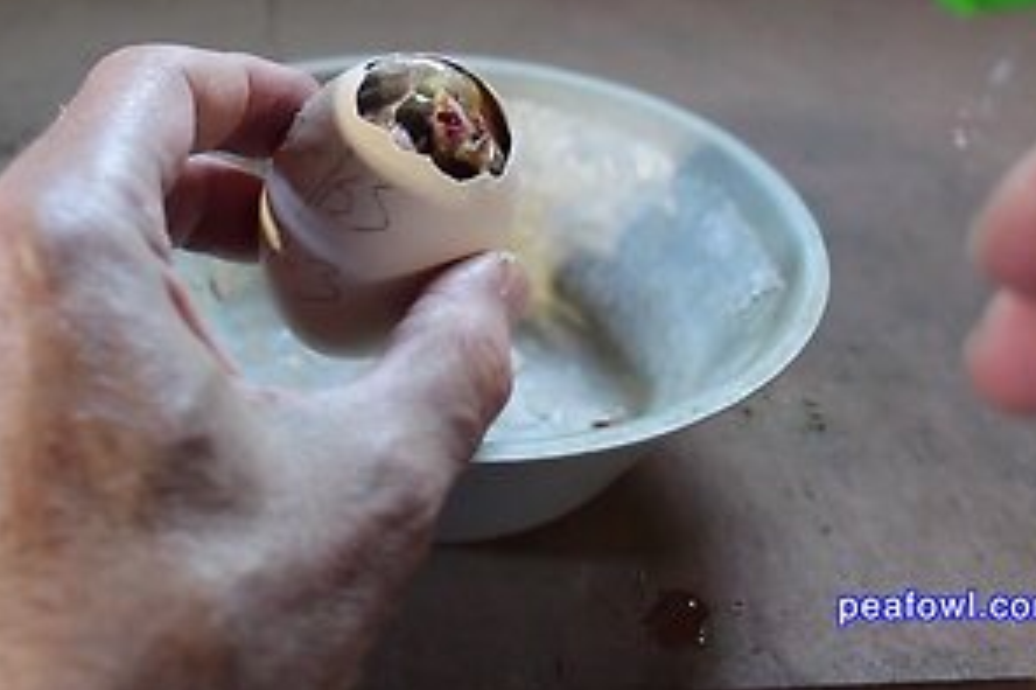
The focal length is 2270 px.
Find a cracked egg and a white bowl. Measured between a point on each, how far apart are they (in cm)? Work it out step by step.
Cracked egg: pixel (383, 194), depth ≈ 48.9 cm
White bowl: pixel (607, 288), depth ≈ 59.6 cm
Offset across the image ≈ 6.7 cm
Depth offset = 59.6 - 48.9 = 10.7 cm
Straight-line distance = sqrt(offset across the image^2 + depth offset^2) = sqrt(6.7^2 + 10.7^2) = 12.6 cm
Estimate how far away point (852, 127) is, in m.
0.719
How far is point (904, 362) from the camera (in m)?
0.604
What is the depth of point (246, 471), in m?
0.423
